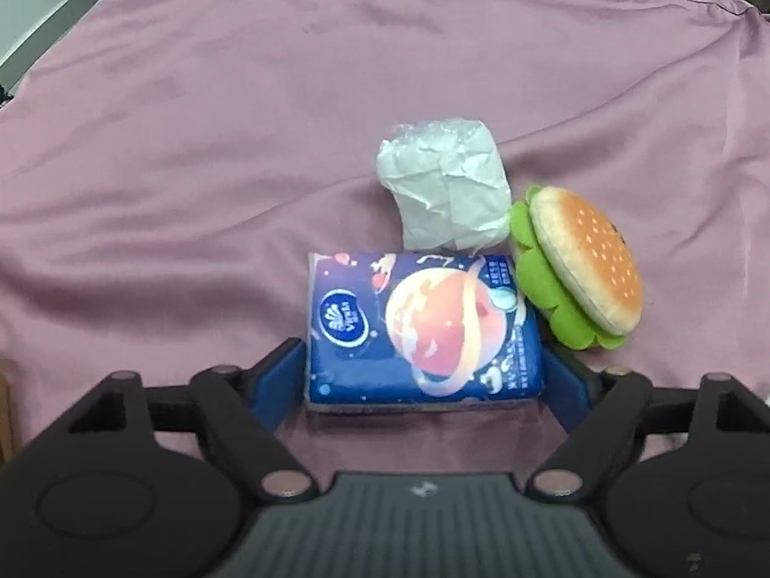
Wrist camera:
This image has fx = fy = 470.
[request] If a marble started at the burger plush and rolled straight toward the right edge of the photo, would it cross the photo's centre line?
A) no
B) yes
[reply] A
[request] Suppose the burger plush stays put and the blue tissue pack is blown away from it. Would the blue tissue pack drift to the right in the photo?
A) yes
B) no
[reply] B
